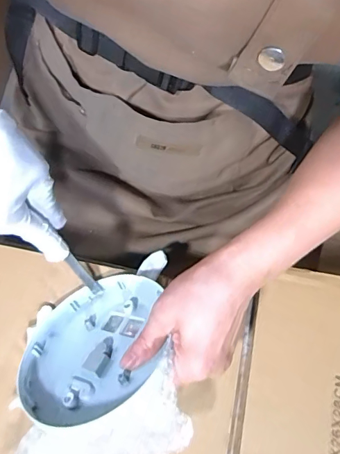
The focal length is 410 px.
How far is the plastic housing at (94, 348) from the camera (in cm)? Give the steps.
Edge pixels: (29, 415), (160, 285)
True size ≈ 15.6 cm
Apparent size = √((160 − 29)² + (415 − 285)²) = 185 px
Depth = focal length × true size / apparent size = 410 × 15.6 / 185 = 34.6 cm
